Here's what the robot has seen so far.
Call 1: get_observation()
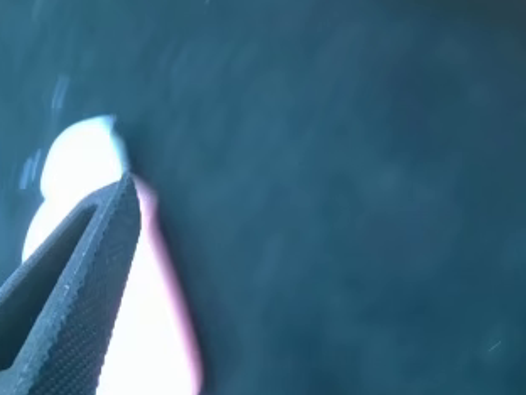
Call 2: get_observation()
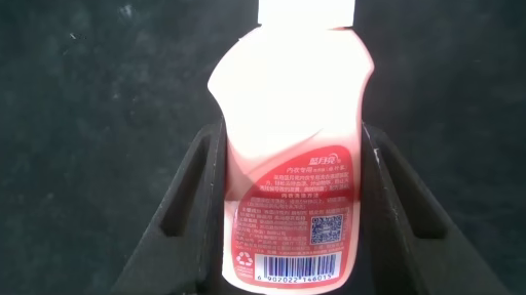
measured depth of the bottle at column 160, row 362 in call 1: 0.209 meters
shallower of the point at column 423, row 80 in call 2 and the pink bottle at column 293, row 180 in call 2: The pink bottle at column 293, row 180 in call 2
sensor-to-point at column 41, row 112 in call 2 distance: 0.128 meters
